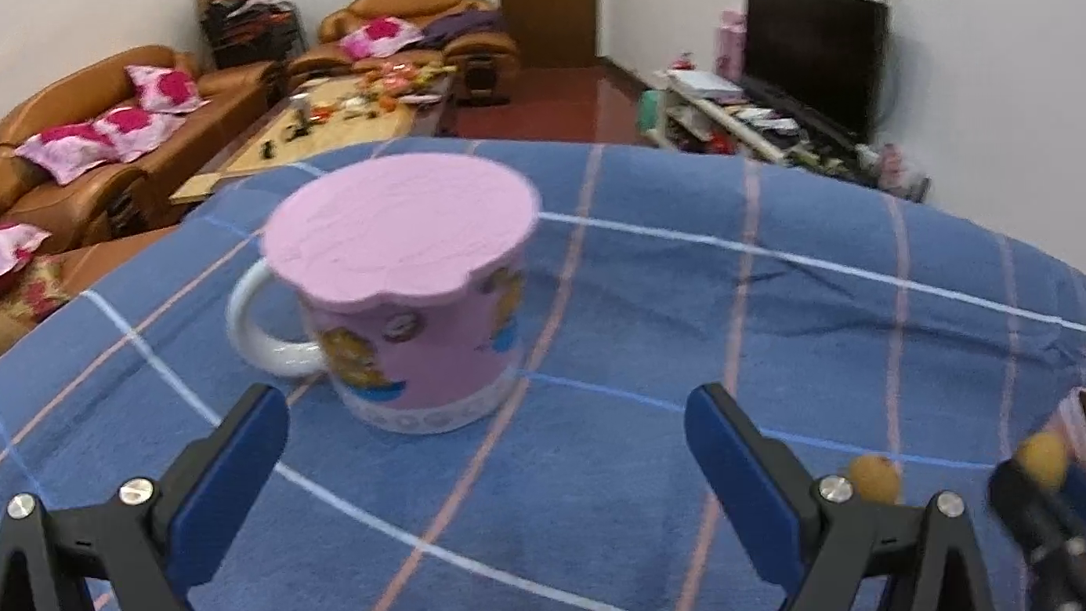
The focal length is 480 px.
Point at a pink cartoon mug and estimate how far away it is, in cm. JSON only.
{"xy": [412, 328], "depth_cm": 14.8}
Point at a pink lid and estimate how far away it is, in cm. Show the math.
Pixel: (401, 230)
Edges: (262, 242), (536, 220)
Size in pixels = sqrt((536 - 262)^2 + (242 - 220)^2) = 275 px
Actual size ≈ 9.8 cm
Distance = focal length * actual size / size in pixels = 480 * 9.8 / 275 = 17.1 cm
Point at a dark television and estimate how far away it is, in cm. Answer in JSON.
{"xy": [811, 52], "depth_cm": 125.5}
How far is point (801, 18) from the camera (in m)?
1.25
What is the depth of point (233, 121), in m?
2.36
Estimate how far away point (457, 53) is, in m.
2.91
